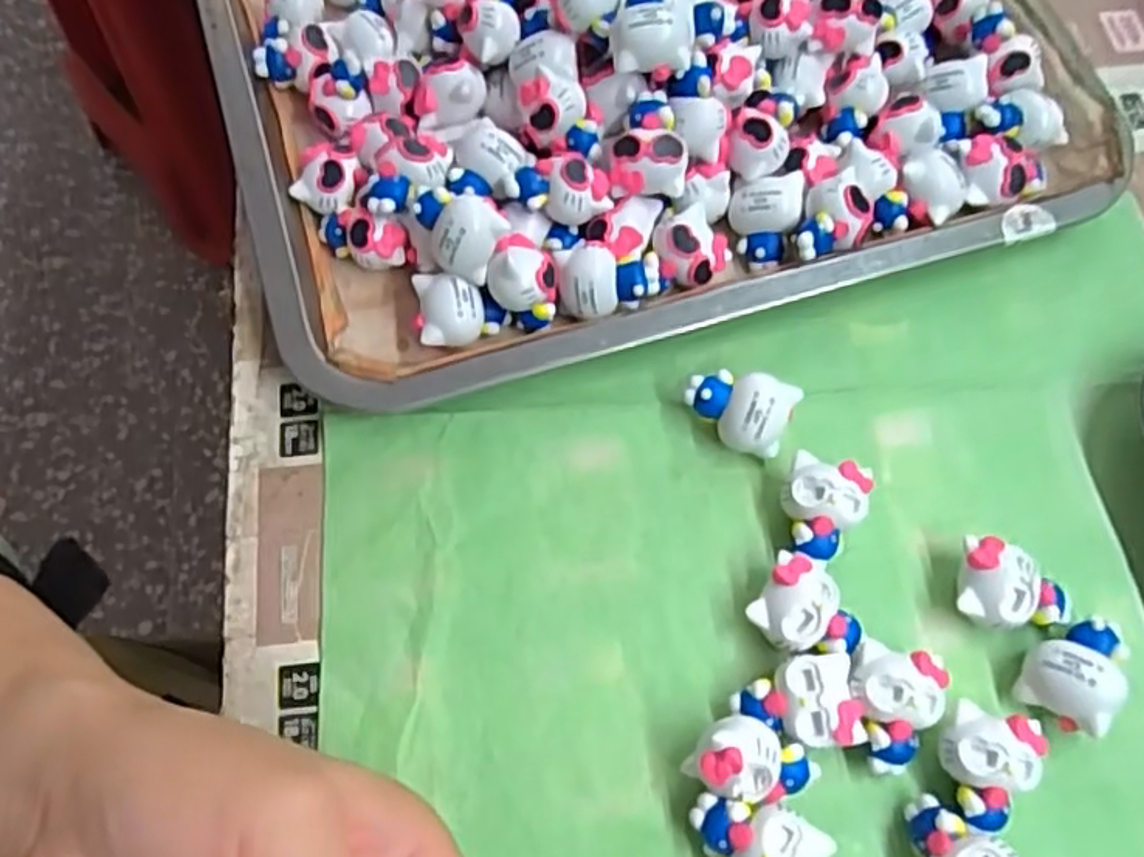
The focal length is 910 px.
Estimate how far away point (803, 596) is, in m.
0.26
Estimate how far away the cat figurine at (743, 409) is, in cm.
29.4
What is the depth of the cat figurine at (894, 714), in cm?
25.7
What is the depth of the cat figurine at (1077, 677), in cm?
26.0
